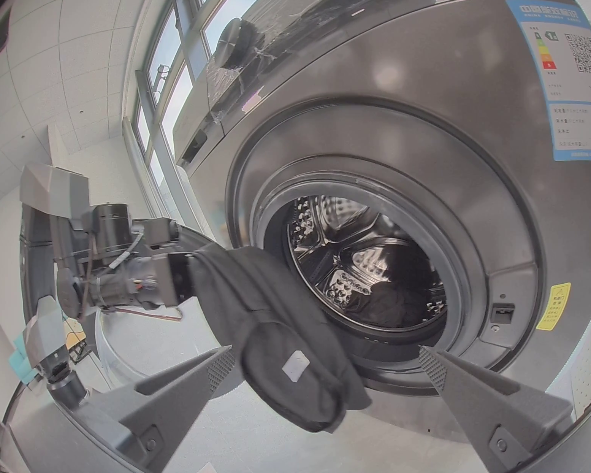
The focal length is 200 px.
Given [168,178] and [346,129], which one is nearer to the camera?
[346,129]

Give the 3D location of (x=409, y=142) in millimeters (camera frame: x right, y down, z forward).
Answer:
(81, -70, 123)

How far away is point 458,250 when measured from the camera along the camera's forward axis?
5.09 inches

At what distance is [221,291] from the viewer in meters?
0.187

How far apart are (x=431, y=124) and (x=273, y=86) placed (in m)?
0.144

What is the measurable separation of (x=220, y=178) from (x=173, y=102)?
223.0 centimetres

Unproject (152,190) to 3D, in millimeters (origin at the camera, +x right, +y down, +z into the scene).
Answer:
(-2449, -801, 2988)

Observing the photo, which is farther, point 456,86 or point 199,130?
point 199,130

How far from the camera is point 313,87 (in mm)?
143

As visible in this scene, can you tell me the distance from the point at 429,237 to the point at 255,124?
0.680 ft

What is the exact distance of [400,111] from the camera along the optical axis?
0.114m

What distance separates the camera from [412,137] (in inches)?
4.68

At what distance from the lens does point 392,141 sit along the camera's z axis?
0.429 ft

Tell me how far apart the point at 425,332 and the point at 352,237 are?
0.341 meters

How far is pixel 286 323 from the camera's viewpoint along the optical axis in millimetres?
199

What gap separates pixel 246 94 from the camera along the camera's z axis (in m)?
0.187

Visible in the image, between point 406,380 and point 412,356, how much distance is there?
0.061 m

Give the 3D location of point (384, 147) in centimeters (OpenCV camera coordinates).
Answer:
(6.8, -7.1, 13.8)

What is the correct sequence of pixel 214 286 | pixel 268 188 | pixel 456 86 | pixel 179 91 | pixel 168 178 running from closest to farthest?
pixel 456 86 → pixel 214 286 → pixel 268 188 → pixel 179 91 → pixel 168 178

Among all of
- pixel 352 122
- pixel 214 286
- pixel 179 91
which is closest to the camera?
pixel 352 122

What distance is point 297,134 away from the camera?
184 millimetres

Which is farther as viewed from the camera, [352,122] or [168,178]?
[168,178]

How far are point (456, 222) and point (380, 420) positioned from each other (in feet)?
1.887
